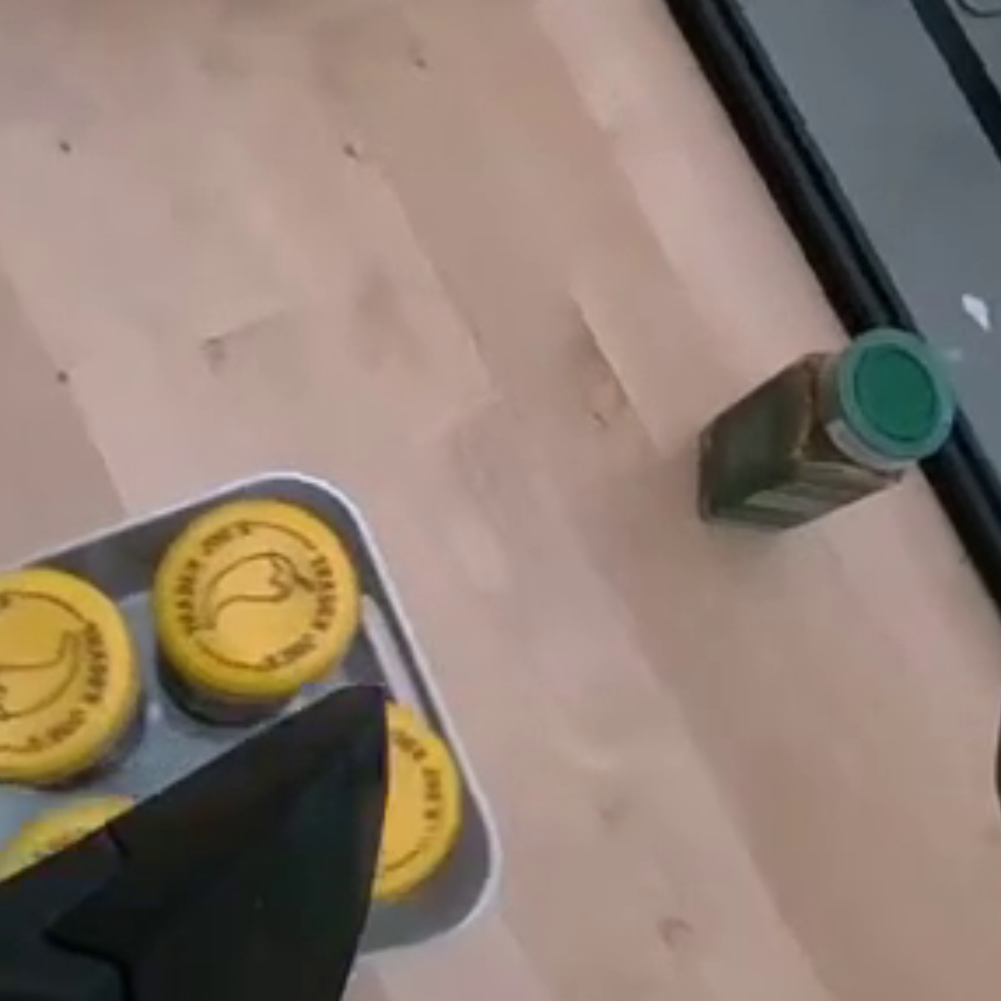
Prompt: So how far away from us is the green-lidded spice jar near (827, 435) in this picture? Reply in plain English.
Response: In this image, the depth of the green-lidded spice jar near (827, 435) is roughly 37.0 cm.

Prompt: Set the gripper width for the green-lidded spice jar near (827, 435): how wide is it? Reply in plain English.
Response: For the green-lidded spice jar near (827, 435), the width is 5.2 cm.

